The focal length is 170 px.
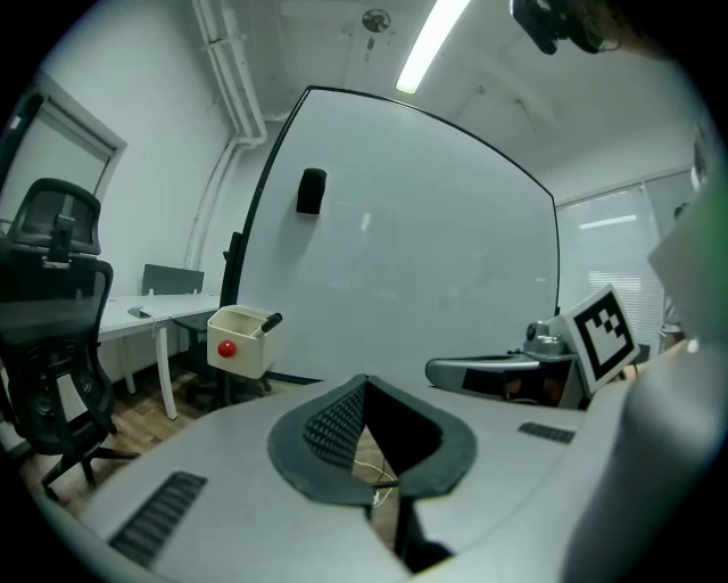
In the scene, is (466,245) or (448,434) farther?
(466,245)

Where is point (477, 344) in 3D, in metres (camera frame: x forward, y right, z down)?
(0.450, 0.342, 0.160)

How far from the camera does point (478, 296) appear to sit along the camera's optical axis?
44.4 cm

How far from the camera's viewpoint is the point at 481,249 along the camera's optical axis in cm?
44.4

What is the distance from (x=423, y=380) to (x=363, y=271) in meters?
0.335

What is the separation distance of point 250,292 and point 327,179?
0.322 meters

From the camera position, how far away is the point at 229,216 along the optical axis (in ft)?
5.461

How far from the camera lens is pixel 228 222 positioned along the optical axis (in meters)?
1.665

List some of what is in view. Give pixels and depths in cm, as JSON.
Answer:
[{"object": "cream box", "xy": [246, 341], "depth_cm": 25.8}, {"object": "whiteboard marker", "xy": [267, 321], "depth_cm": 26.6}]

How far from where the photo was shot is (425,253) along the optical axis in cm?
41.3

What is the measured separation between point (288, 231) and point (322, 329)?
0.776ft

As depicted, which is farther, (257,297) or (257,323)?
(257,297)

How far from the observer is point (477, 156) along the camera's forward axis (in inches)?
17.58

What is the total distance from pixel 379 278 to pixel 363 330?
0.419 feet

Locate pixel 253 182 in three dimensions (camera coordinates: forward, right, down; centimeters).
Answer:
(168.8, -134.9, -133.2)

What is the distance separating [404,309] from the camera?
40.8 centimetres

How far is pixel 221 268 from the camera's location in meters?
1.677
